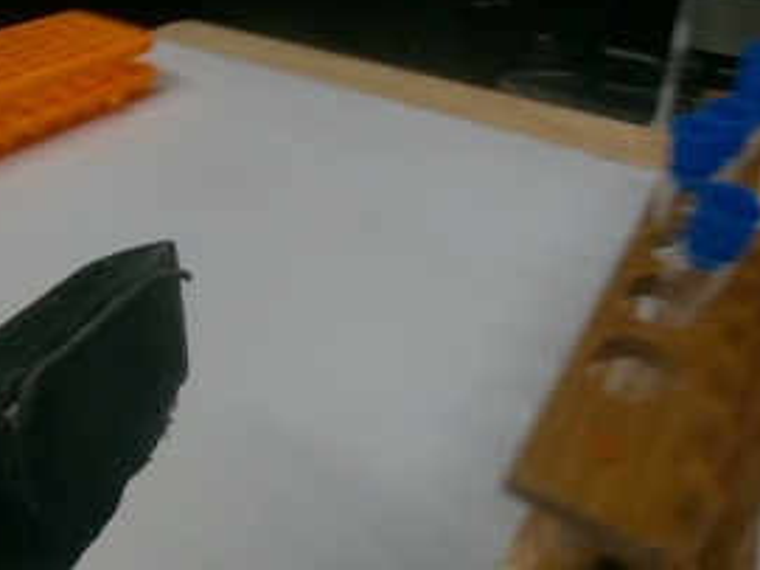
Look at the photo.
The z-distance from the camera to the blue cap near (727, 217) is 15 cm.
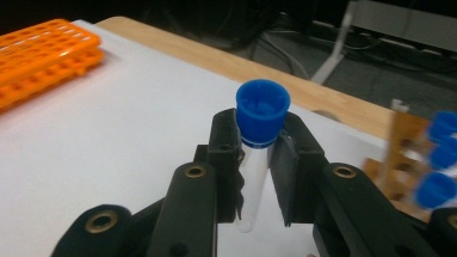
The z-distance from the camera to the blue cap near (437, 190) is 14 cm.
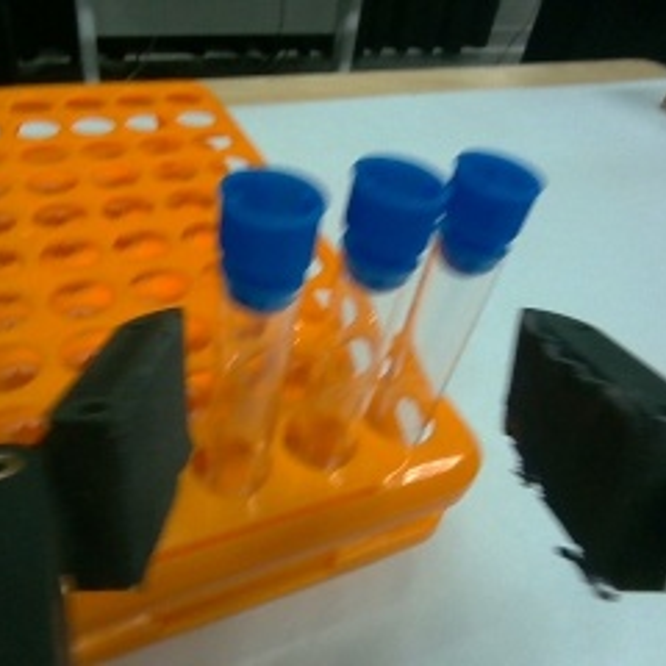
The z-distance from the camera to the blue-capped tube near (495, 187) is 11 cm.
